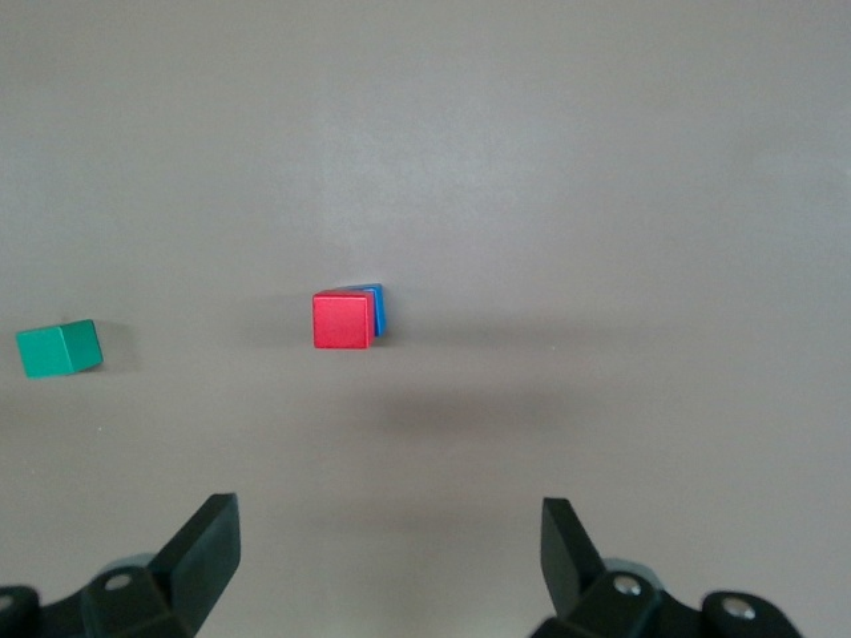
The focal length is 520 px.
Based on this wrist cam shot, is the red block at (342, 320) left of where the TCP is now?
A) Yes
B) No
A) Yes

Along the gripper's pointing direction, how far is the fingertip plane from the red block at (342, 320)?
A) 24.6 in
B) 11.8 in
B) 11.8 in

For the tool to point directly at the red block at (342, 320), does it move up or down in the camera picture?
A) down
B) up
B) up

